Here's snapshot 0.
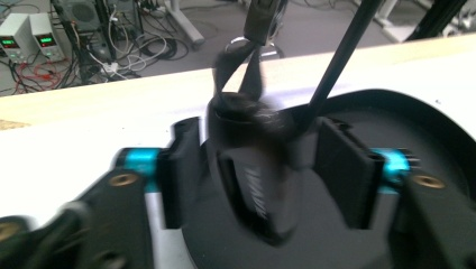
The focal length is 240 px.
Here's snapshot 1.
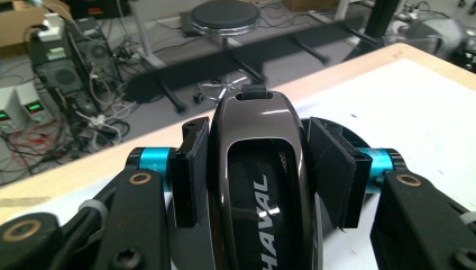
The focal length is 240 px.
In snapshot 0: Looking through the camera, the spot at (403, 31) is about 1927 millimeters away.
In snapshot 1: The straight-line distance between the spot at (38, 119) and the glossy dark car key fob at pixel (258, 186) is 1579 millimeters.
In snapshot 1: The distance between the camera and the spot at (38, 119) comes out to 1266 millimeters.
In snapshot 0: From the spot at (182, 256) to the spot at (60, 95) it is 229 millimeters.
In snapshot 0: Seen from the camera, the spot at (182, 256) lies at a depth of 177 millimeters.
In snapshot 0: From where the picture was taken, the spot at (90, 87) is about 290 millimeters away.
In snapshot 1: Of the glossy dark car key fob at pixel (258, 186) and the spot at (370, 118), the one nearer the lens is the glossy dark car key fob at pixel (258, 186).
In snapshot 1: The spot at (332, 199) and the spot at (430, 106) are 501 millimeters apart.
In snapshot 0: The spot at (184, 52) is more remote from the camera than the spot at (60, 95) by 1132 millimeters.
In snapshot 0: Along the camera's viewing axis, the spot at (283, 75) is 344 millimeters out.
